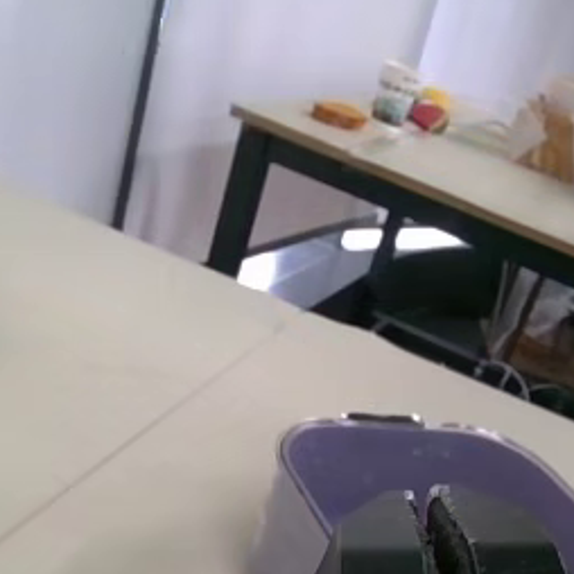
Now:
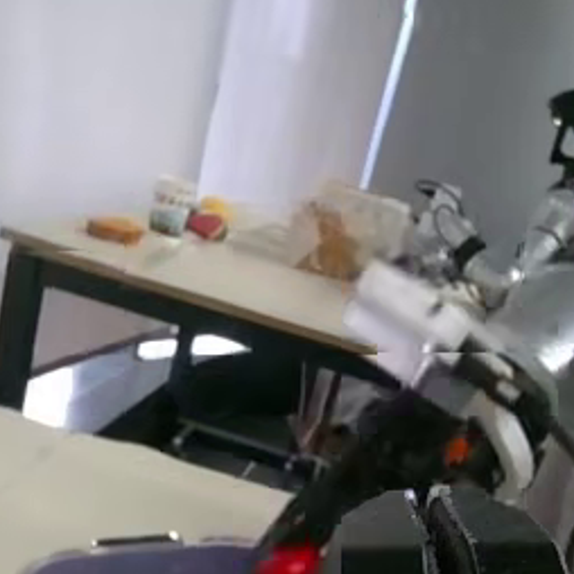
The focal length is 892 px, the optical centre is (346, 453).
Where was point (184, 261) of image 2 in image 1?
[404, 150]
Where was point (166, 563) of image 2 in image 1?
[408, 444]
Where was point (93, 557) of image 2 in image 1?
[346, 428]
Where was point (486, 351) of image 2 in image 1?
moved
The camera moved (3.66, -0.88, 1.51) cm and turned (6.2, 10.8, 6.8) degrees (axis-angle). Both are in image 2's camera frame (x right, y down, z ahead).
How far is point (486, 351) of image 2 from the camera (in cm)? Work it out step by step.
Same point in image 1: it moved, so can't triangulate
Depth ≈ 33.2 cm
